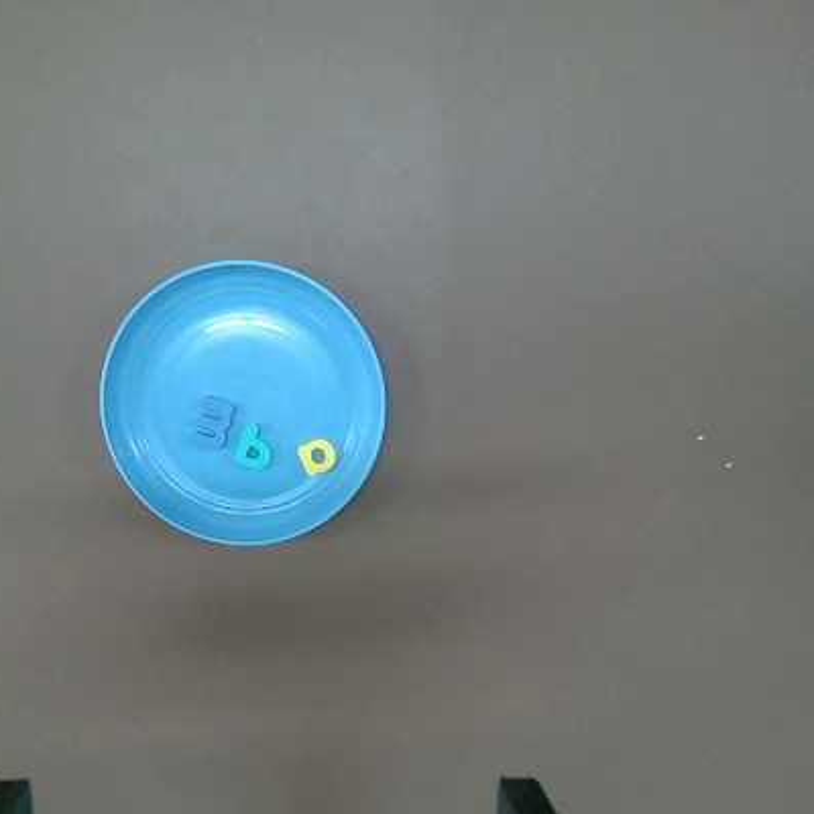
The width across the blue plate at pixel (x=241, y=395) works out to 19.6cm.
